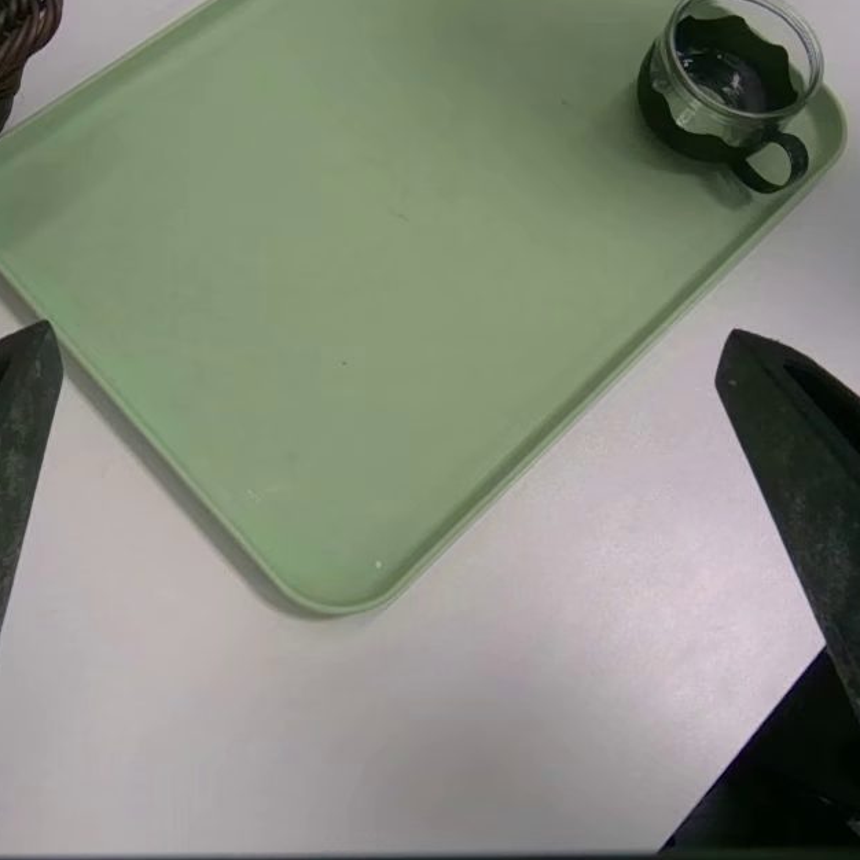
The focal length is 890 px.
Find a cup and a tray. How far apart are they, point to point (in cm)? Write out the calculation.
Cup: pixel (734, 61), depth ≈ 44.5 cm
Tray: pixel (355, 236), depth ≈ 41.5 cm
Difference across the image ≈ 21.5 cm
Depth difference = 44.5 - 41.5 = 3.0 cm
Distance = sqrt(difference across the image^2 + depth difference^2) = sqrt(21.5^2 + 3.0^2) = 21.7 cm
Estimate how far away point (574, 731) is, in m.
0.353
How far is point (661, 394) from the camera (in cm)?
40.3
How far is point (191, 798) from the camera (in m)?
0.334
